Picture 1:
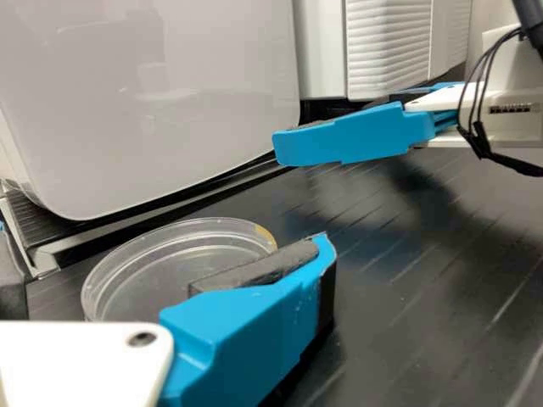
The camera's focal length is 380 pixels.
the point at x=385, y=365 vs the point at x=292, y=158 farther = the point at x=292, y=158
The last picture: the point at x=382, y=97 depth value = 38.5 centimetres
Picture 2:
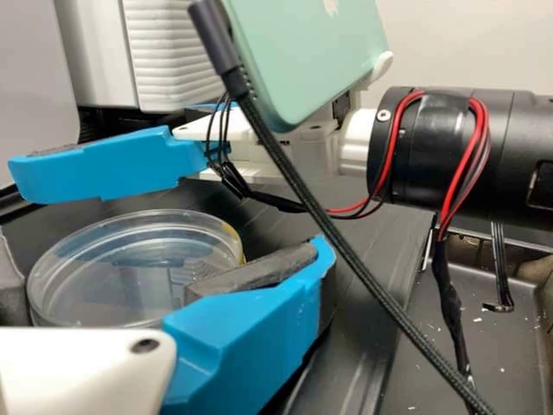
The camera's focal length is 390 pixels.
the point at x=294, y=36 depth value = 12.8 centimetres
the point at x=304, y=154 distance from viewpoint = 18.0 centimetres
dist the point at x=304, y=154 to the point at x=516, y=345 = 30.4 centimetres
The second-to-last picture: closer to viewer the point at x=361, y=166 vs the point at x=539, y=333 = the point at x=539, y=333
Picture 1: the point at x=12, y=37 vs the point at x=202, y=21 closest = the point at x=12, y=37
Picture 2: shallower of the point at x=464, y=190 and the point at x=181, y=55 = the point at x=464, y=190
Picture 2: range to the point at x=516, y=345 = 34.9 centimetres
